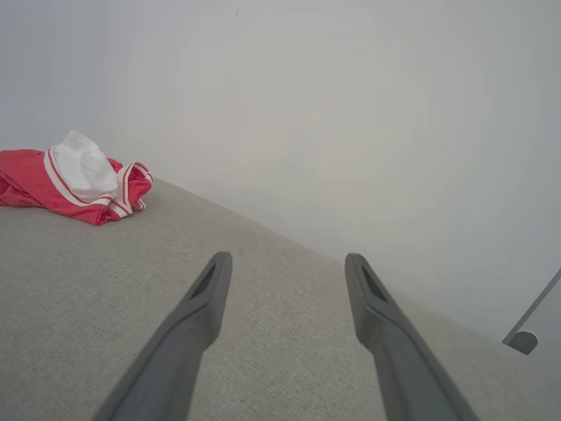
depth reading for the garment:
39.8 cm
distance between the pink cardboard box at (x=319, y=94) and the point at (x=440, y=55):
not in the image
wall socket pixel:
not in the image
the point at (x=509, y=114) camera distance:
44.3 cm
